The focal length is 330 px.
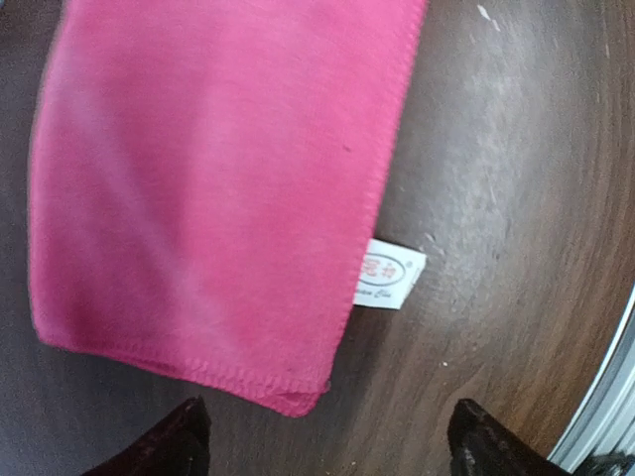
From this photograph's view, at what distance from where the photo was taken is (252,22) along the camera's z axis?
3.59 inches

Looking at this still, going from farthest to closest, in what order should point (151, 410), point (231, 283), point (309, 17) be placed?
point (151, 410) > point (231, 283) > point (309, 17)

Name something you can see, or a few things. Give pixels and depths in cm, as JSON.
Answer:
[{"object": "small white tag", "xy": [388, 275], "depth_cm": 12.5}, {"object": "dark wood table", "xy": [516, 198], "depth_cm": 11.8}, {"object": "magenta towel", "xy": [198, 178], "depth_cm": 10.6}]

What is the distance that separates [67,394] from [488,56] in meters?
0.28

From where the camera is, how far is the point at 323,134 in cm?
10.3

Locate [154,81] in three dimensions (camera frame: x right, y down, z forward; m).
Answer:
(-0.060, -0.058, 0.096)

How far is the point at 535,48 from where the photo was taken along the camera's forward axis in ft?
0.34

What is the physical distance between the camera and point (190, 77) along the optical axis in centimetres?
9.7

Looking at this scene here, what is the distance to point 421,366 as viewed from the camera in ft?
0.45

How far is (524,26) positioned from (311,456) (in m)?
0.23

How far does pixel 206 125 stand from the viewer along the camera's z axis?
101 mm

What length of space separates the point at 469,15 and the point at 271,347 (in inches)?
5.93

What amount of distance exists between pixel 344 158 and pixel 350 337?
72 millimetres

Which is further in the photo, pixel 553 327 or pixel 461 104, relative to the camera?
pixel 553 327

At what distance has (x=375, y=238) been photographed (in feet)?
0.40

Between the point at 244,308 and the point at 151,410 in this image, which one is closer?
the point at 244,308

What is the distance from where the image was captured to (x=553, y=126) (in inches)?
4.33

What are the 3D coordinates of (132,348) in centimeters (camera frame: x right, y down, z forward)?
(-8.1, 4.2, 12.0)
